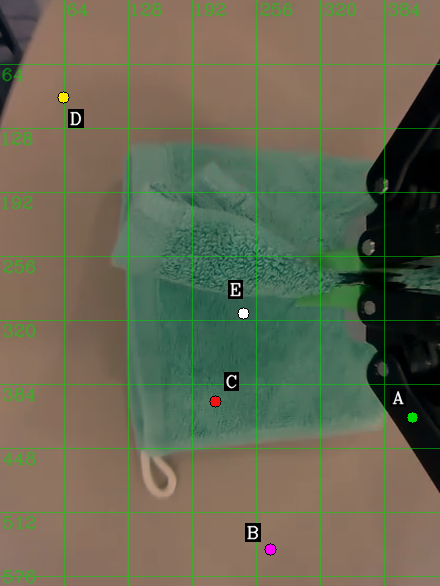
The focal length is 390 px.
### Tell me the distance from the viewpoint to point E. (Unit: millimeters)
Roughly 238 mm from the viewpoint.

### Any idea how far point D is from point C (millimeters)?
~232 mm

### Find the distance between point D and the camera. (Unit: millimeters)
Approximately 235 mm.

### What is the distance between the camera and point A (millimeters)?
Estimated at 86 mm.

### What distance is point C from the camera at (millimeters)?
Roughly 228 mm from the viewpoint.

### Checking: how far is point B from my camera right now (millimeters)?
It's 229 mm away.

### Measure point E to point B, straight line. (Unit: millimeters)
Close to 170 mm.

